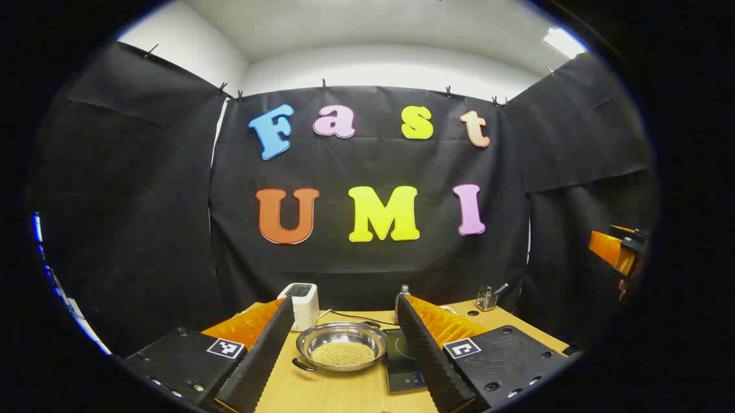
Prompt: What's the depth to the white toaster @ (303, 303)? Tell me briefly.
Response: Somewhere near 578 millimetres.

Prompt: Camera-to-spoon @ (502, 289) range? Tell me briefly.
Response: It's 617 millimetres away.

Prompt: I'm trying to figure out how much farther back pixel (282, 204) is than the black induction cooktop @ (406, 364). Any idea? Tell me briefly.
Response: by 558 millimetres

